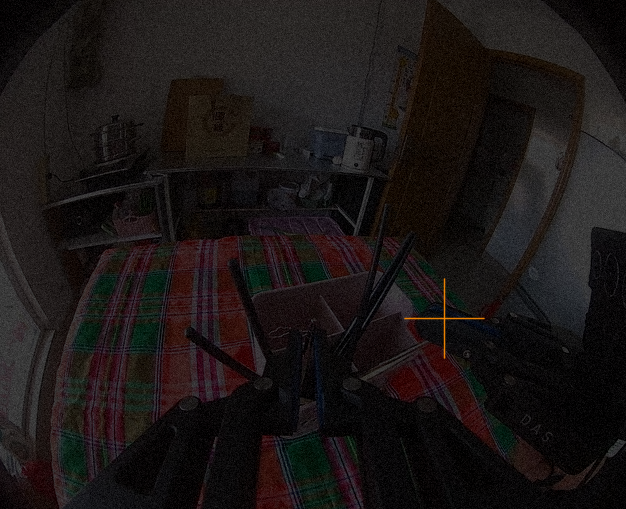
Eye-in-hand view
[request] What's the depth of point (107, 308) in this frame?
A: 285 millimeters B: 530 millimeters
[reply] A: 285 millimeters
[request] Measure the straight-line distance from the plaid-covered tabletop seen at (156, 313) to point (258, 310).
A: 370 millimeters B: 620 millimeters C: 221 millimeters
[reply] C: 221 millimeters
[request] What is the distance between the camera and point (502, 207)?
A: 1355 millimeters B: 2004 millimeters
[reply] B: 2004 millimeters
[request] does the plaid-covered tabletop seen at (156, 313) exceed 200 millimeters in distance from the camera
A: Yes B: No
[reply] A: Yes
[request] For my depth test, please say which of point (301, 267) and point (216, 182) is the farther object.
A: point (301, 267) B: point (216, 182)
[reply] B: point (216, 182)
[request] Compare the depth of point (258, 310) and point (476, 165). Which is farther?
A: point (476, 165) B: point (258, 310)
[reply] A: point (476, 165)
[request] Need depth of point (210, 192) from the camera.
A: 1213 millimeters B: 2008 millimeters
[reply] A: 1213 millimeters
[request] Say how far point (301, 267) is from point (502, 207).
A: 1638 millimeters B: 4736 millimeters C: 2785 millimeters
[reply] C: 2785 millimeters
